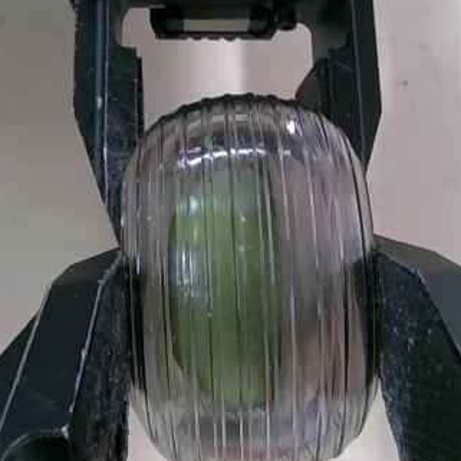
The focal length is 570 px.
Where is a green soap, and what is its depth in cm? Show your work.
Position in the image: (219, 286)
Endpoints: (223, 171), (223, 405)
Size in the image = 405 - 171 = 234 px
True size ≈ 3.7 cm
Depth = focal length * true size / size in the image = 570 * 3.7 / 234 = 9.0 cm
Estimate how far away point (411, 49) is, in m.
0.21
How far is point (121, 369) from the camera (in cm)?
8.7
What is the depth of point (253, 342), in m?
0.09
